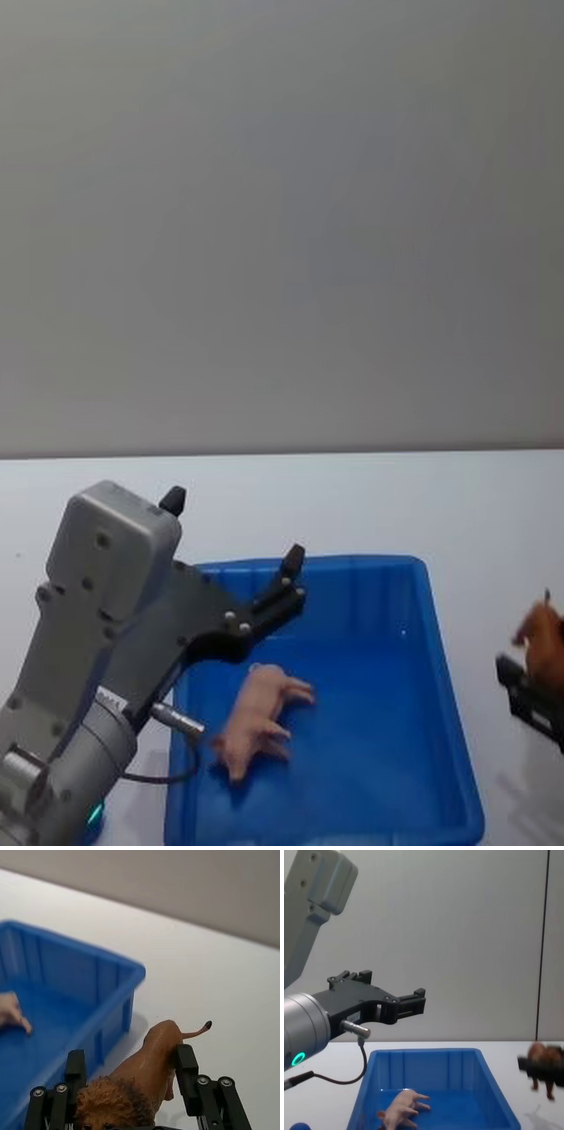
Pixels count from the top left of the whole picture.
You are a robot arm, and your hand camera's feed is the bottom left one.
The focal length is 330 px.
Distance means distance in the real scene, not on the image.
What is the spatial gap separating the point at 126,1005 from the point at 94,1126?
0.171 metres

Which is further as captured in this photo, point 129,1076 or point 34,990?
point 34,990

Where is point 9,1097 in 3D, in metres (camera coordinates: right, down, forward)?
(-0.108, 0.089, 0.268)

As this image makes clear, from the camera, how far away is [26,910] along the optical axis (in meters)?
0.525

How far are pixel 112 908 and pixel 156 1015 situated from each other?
25.8 centimetres

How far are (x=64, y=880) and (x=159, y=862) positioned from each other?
0.660ft

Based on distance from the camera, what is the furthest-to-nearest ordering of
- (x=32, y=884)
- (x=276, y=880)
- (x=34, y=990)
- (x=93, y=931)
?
(x=32, y=884) > (x=93, y=931) > (x=276, y=880) > (x=34, y=990)

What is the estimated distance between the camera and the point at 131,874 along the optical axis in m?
0.533

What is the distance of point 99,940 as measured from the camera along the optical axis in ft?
1.549

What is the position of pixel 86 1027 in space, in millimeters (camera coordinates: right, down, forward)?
(-39, 27, 239)

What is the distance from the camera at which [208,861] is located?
0.467 m

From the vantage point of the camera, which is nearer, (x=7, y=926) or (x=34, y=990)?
(x=7, y=926)

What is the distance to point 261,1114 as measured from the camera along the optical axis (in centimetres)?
27.5

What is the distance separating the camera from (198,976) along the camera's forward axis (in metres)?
0.418

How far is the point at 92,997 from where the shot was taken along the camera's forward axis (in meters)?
0.348

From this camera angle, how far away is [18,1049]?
30.5 cm

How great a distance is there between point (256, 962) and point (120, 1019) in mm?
237
